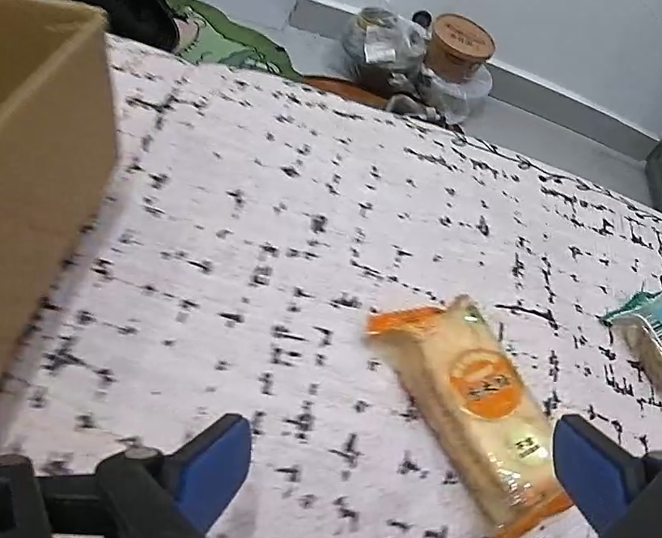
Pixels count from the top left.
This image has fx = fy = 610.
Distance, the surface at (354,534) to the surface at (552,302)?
Approximately 150 mm.
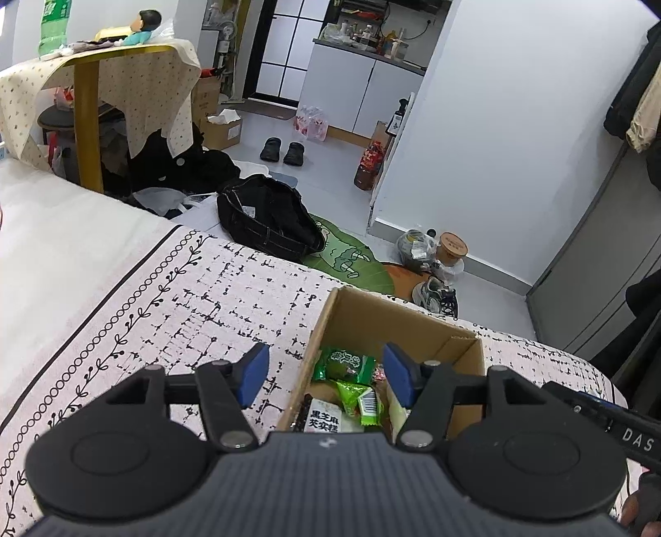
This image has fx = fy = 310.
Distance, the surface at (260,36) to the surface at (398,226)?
Approximately 2423 mm.
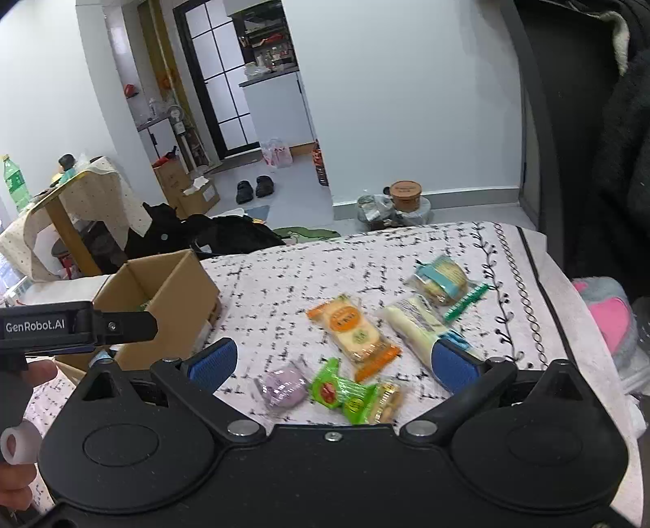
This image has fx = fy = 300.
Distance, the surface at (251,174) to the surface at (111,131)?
Approximately 1268 mm.
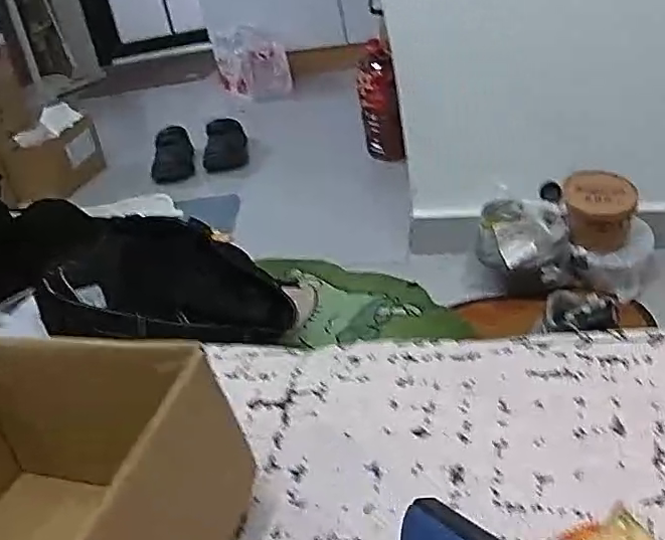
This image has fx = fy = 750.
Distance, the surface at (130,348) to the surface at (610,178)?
Approximately 1092 mm.
